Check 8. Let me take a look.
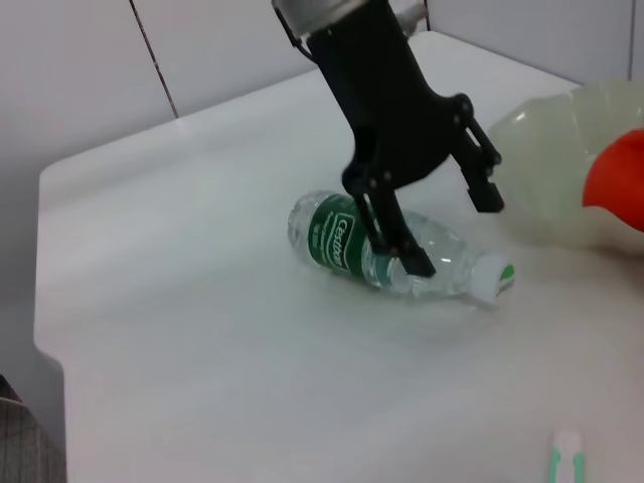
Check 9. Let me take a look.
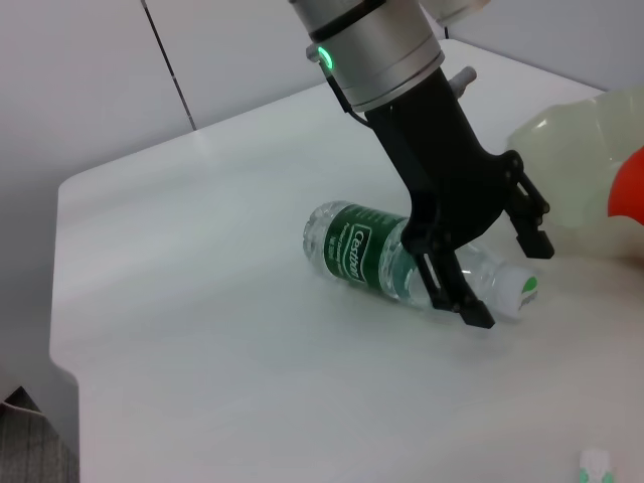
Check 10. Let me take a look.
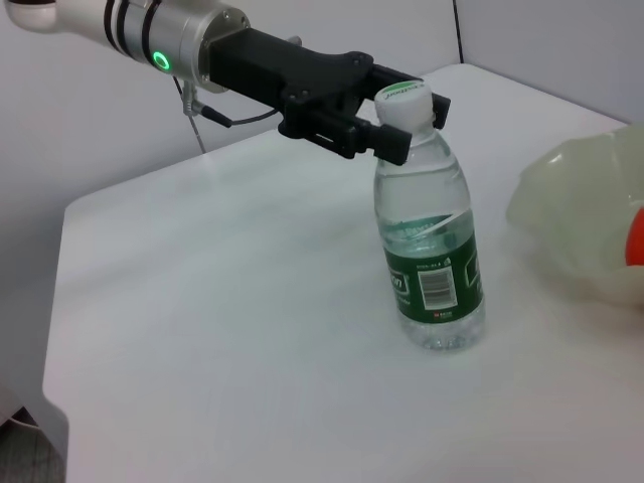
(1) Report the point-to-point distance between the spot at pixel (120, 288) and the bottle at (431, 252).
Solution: 13.8 inches
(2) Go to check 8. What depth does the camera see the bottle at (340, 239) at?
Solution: 17.7 inches
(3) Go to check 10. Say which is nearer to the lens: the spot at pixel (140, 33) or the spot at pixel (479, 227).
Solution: the spot at pixel (140, 33)
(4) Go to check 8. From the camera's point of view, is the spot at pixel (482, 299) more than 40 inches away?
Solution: no
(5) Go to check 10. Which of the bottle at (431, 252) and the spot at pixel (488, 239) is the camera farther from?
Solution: the spot at pixel (488, 239)
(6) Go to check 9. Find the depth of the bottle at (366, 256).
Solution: 17.1 inches
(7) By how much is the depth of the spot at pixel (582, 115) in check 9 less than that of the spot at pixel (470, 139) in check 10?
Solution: 6.6 inches
